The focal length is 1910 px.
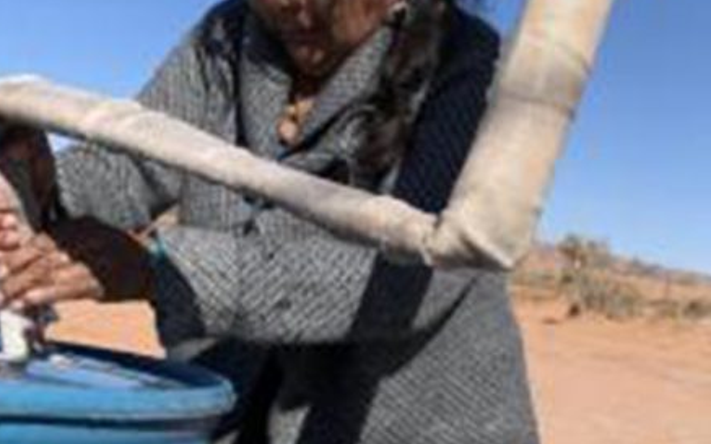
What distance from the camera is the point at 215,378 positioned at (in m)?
1.89

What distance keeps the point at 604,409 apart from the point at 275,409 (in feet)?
31.3

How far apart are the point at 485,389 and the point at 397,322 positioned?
248mm

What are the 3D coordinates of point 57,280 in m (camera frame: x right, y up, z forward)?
(-0.27, -0.05, 1.74)

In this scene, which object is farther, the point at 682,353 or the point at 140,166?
the point at 682,353

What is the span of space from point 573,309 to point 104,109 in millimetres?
20601

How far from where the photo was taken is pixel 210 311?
178 centimetres

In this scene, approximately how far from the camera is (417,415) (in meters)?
2.02

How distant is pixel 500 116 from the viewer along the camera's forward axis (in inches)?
58.5

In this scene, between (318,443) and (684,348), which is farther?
(684,348)

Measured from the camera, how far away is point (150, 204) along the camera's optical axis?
7.16 ft

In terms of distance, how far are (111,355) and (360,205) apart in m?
0.62

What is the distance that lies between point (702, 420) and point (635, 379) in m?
2.03

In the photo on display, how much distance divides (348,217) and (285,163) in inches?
18.5

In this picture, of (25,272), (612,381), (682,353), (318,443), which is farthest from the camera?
(682,353)

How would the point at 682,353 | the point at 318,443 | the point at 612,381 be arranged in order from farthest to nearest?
the point at 682,353 > the point at 612,381 > the point at 318,443

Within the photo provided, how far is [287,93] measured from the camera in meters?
2.07

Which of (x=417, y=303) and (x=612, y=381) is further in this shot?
(x=612, y=381)

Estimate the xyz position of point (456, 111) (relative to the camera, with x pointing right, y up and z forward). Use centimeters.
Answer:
(10, 11, 195)

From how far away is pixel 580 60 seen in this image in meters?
1.48

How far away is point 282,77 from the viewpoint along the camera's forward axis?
2078mm

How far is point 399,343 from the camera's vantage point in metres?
1.99

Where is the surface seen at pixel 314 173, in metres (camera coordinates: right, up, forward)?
(-0.04, 0.05, 1.97)
